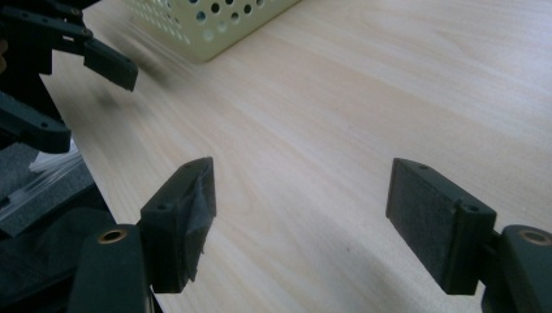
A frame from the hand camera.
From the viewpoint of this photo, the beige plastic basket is twenty-three centimetres away.
